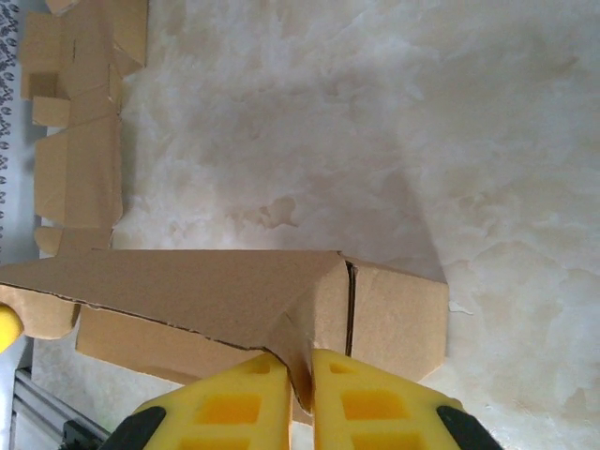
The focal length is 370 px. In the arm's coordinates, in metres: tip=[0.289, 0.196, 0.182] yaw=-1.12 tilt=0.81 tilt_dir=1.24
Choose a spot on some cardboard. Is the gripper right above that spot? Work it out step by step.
Cardboard: at (284, 304)
Spot straight below the gripper: (364, 343)
Gap right in the image ≈ -0.002 m
Gap up in the image ≈ 0.016 m
Image right, in the arm's axes = (cos(yaw), sin(yaw)) = (cos(-1.12), sin(-1.12)) = (0.436, -0.900)
Image up, in the arm's axes = (-sin(yaw), cos(yaw)) = (0.900, 0.436)
Move = gap right · image right + gap up · image up = -0.002 · (0.436, -0.900) + 0.016 · (0.900, 0.436) = (0.014, 0.009) m
New position = tip + move = (0.289, 0.196) + (0.014, 0.009) = (0.303, 0.205) m
Length of the move = √(0.014² + 0.009²) = 0.017 m
Lined up (within 0.02 m)? 0.017 < 0.02, so yes
